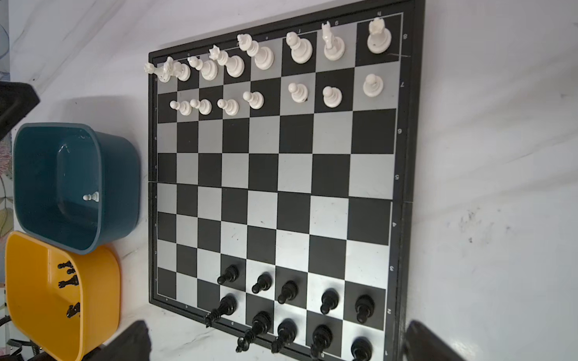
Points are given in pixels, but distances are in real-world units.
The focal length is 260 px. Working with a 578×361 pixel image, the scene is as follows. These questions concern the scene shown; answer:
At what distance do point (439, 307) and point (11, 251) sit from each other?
0.659m

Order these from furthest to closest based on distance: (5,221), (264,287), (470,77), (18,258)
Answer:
(5,221) → (18,258) → (264,287) → (470,77)

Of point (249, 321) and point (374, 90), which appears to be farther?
point (249, 321)

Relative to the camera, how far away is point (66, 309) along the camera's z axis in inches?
17.87

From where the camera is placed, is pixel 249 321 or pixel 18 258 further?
pixel 18 258

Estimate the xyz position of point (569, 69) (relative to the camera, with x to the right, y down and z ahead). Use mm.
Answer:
(197, -73, 198)

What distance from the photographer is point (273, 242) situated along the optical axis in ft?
0.888

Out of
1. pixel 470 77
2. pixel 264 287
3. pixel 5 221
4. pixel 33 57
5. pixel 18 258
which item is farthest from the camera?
pixel 5 221

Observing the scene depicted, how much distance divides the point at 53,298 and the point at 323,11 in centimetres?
63.6

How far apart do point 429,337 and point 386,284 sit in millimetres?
156

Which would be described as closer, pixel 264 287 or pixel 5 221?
pixel 264 287

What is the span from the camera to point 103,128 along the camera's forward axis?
16.40 inches

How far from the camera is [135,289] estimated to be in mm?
393

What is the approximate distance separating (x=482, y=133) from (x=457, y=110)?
0.026 metres

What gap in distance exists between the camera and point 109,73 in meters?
0.405

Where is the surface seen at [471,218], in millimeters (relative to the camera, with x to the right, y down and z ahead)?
(148, 29, 221)

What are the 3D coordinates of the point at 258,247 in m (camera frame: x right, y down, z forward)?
(-0.034, 0.067, 0.278)

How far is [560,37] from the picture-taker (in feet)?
0.654

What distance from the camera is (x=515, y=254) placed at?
0.691ft

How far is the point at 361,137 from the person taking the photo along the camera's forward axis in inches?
9.20

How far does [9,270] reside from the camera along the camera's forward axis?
44.0cm

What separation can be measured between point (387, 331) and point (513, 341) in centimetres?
9.2

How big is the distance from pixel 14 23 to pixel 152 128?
1.675 feet
